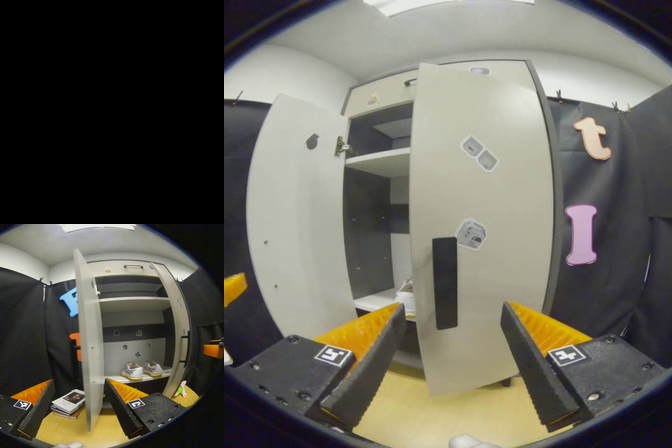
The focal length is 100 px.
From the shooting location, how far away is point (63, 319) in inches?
35.81

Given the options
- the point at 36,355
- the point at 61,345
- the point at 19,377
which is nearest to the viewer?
the point at 19,377

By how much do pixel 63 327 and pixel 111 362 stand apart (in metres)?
0.62

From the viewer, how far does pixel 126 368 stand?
522 mm

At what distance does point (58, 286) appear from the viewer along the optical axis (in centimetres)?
88.6

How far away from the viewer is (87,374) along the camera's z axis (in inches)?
7.14

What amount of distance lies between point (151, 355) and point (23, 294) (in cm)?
121.4

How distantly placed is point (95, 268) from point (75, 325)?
0.65 m

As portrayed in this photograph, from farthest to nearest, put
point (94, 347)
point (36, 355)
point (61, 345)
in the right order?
point (61, 345) > point (36, 355) > point (94, 347)

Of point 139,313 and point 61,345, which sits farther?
point 61,345

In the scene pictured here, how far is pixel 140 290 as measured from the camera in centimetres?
68.0

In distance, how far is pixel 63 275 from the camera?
3.863 feet

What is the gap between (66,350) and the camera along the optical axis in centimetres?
90.5

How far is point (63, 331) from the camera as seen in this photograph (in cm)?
90.7

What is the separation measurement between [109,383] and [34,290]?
3.570 ft

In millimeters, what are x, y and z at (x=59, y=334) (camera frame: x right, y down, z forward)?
(-517, -21, 887)

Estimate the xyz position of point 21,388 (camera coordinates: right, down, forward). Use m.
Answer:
(-0.658, 0.486, 0.419)

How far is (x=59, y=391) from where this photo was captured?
89.7cm

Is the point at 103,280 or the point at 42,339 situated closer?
the point at 103,280

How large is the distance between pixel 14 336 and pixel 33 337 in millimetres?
199

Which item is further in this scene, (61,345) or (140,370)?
(61,345)

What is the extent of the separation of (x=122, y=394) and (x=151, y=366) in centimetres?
48.6

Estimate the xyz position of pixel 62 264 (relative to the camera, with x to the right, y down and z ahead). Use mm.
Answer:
(-763, -1561, 1231)
